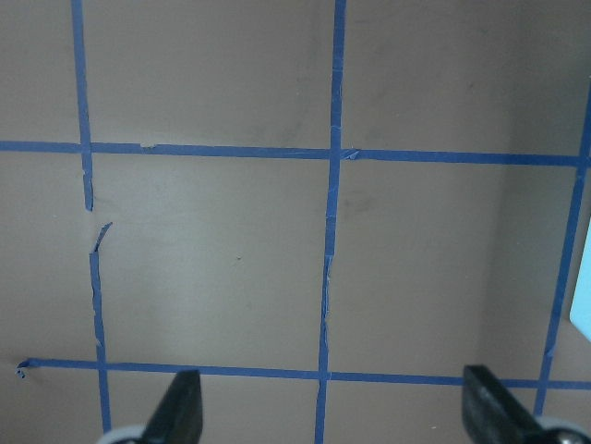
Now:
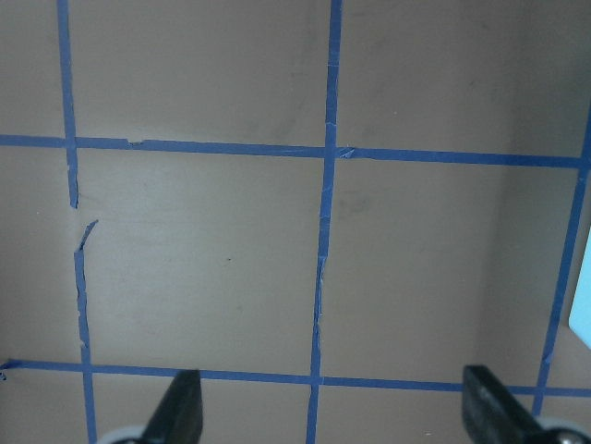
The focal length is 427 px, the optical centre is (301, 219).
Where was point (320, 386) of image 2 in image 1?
[328, 381]
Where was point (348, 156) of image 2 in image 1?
[353, 158]
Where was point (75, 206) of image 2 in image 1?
[90, 209]
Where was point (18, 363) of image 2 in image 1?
[36, 361]
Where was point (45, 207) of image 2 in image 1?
[62, 210]
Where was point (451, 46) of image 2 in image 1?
[451, 50]
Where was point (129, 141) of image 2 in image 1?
[142, 146]
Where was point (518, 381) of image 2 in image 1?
[521, 374]
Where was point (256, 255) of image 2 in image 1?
[265, 255]
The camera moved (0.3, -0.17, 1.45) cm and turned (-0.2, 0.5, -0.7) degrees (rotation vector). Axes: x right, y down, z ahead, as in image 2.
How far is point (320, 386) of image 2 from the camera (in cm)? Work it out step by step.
Match in image 1: (328, 381)
Lens distortion: small
With the camera's turn undone = (328, 381) rotated by (0.2, -0.5, 0.7) degrees = (322, 380)
Parallax in y = 380 - 386 = -6 px, too small to triangulate
Estimated depth ≈ 46.0 cm
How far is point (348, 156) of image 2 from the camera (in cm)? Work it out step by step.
Match in image 1: (353, 158)
Lens distortion: small
With the camera's turn undone = (353, 158) rotated by (0.2, -0.5, 0.7) degrees = (350, 157)
Parallax in x = 350 - 348 = 2 px, too small to triangulate
Estimated depth ≈ 40.4 cm
